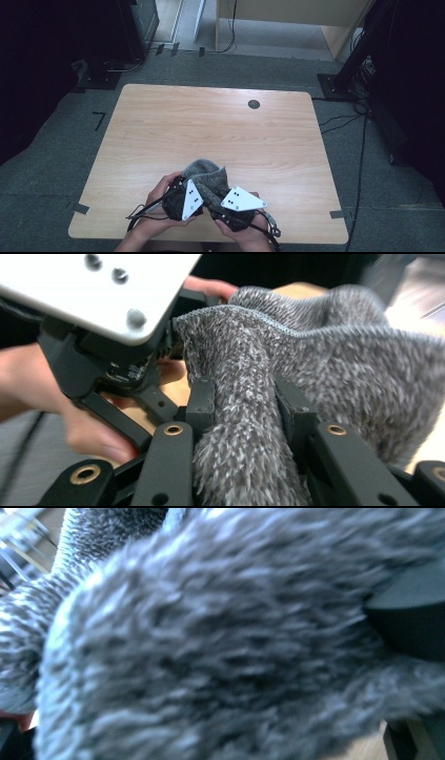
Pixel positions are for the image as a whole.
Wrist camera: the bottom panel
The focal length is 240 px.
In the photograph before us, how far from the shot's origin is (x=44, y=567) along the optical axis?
1272 mm

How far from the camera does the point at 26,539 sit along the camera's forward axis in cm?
119.1

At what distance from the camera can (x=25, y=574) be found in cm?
145.3

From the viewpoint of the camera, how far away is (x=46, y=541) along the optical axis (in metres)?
1.241
